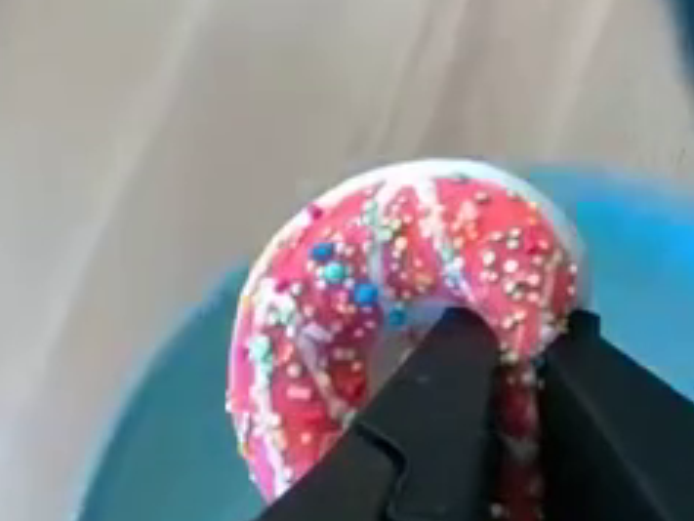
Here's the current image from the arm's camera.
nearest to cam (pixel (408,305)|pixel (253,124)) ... pixel (408,305)
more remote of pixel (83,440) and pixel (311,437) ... pixel (83,440)
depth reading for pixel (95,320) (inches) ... 9.2
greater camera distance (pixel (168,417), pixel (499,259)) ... pixel (168,417)
